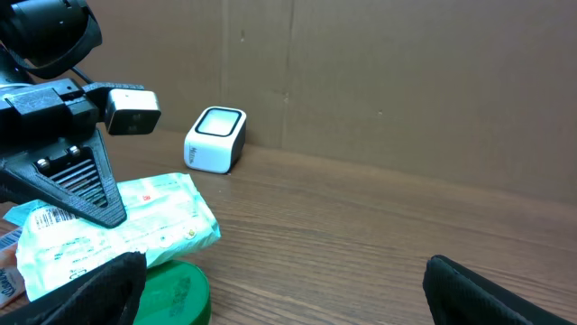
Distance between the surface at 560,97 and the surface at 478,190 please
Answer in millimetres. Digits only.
199
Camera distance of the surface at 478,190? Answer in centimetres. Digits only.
55.7
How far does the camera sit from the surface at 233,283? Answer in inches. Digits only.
12.3
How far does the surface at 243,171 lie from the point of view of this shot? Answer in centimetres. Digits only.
54.2
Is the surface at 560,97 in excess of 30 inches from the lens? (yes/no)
No.
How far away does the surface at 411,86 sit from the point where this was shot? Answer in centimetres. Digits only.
53.7
